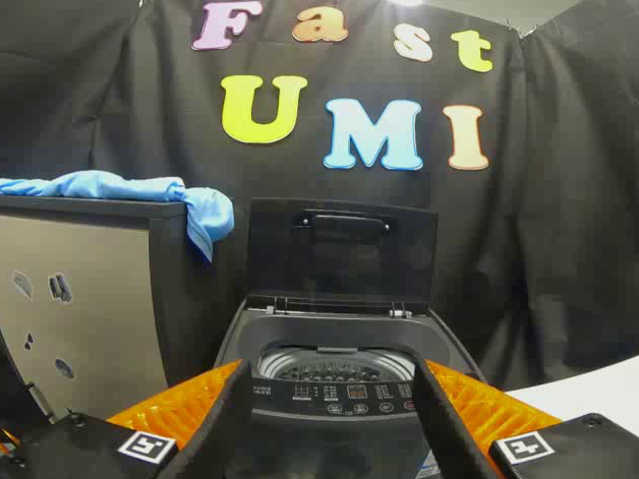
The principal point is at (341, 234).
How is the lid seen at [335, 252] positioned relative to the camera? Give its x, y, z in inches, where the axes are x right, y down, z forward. (-0.5, 1.5, 24.0)
